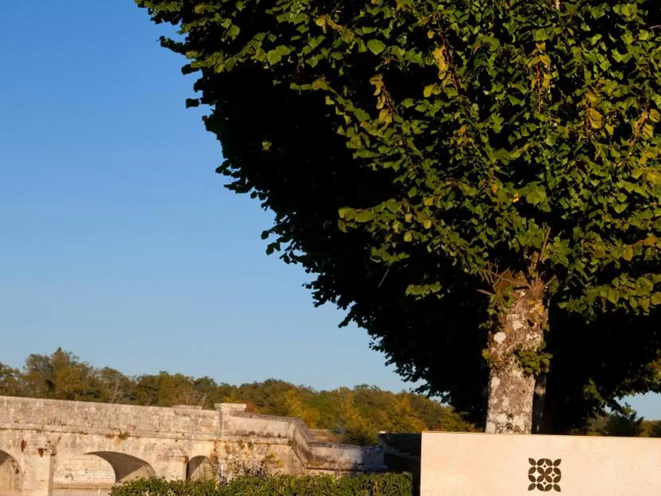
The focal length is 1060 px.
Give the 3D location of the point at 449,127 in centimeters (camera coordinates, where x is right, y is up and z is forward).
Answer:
(123, 125, 1105)

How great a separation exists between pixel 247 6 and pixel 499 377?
5091 mm

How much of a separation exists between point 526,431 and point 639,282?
86.1 inches

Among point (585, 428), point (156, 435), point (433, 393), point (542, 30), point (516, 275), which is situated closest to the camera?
point (542, 30)

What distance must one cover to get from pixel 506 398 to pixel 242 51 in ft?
16.3

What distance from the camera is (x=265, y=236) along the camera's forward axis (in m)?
14.1

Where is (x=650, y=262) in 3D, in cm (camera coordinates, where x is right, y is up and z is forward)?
(380, -17, 1258)

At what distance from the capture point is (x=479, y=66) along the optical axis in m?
10.8

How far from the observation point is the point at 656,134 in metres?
11.4

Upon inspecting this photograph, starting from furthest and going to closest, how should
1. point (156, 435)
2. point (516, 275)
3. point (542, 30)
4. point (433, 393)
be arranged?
1. point (156, 435)
2. point (433, 393)
3. point (516, 275)
4. point (542, 30)

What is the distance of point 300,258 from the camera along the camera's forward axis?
14641 mm

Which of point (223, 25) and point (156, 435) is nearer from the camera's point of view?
point (223, 25)

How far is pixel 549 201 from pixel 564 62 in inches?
56.3

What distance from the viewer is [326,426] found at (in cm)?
7912

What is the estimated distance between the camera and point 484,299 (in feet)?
45.5

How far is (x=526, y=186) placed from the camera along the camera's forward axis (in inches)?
437

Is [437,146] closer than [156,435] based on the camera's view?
Yes

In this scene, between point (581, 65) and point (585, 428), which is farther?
point (585, 428)

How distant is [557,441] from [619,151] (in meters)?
3.12

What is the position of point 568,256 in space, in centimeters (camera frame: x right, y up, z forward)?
(263, -10, 1171)

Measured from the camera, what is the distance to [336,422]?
77700 millimetres

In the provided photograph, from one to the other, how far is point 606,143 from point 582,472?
348 cm

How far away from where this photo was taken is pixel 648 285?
39.9 ft
